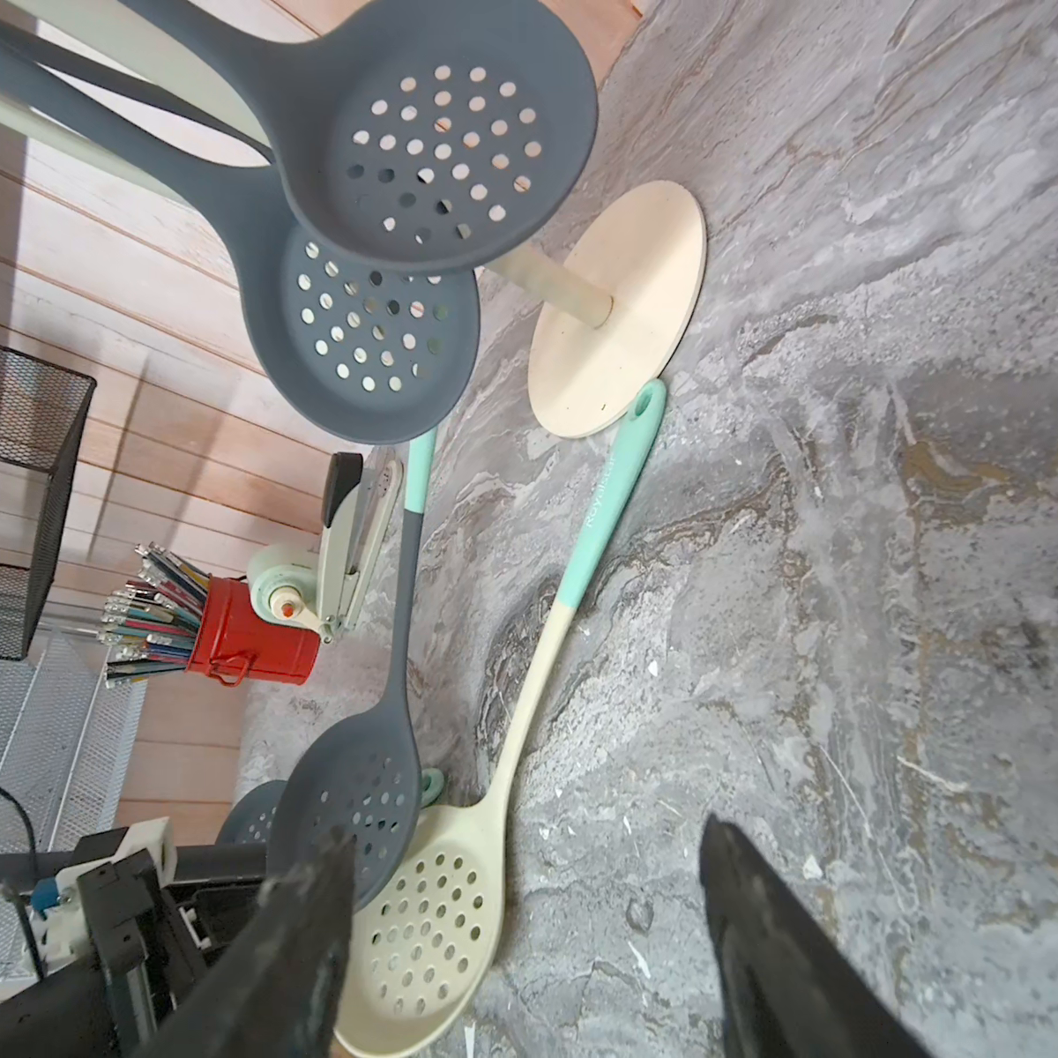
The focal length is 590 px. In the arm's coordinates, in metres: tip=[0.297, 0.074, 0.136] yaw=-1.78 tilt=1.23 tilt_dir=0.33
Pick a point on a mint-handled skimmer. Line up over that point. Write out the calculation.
Mint-handled skimmer: pixel (424, 938)
Where the gripper would land: (912, 858)
Offset right in the image ≈ -0.234 m
Offset up in the image ≈ -0.036 m
Image right, in the arm's axes = (cos(yaw), sin(yaw)) = (cos(-1.78), sin(-1.78)) = (-0.208, -0.978)
Image up, in the arm's axes = (-sin(yaw), cos(yaw)) = (0.978, -0.208)
Move = offset right * image right + offset up * image up = -0.234 * (-0.208, -0.978) + (-0.036) * (0.978, -0.208) = (0.013, 0.236) m
New position = tip + move = (0.297, 0.074) + (0.013, 0.236) = (0.310, 0.310) m
Distance to move = sqrt(0.013^2 + 0.236^2) = 0.236 m
Lined up already (within 0.02 m)? 0.236 >= 0.02, so no
